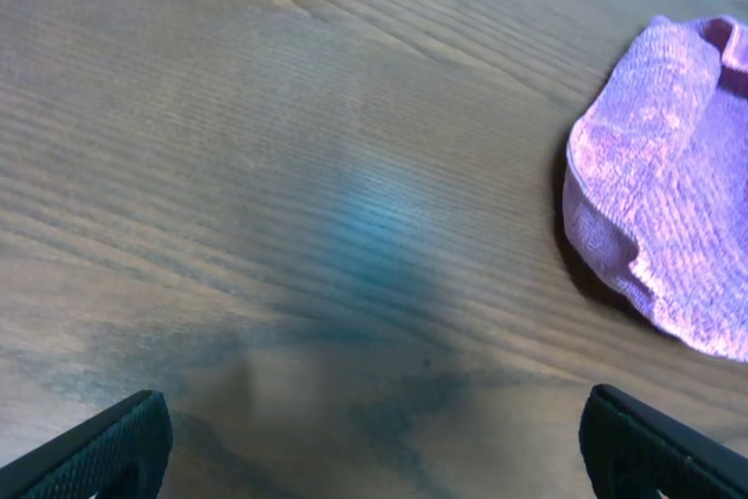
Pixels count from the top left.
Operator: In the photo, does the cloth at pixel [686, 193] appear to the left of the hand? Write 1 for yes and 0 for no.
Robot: 0
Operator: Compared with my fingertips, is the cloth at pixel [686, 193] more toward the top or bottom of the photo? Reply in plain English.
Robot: The cloth at pixel [686, 193] is closer to the top edge than the fingertips.
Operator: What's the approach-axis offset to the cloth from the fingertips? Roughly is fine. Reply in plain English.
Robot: Projected onto the approach axis, the distance from the fingertips to the cloth comes to 199 mm.
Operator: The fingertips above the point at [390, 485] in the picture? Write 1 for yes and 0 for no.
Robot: 1.
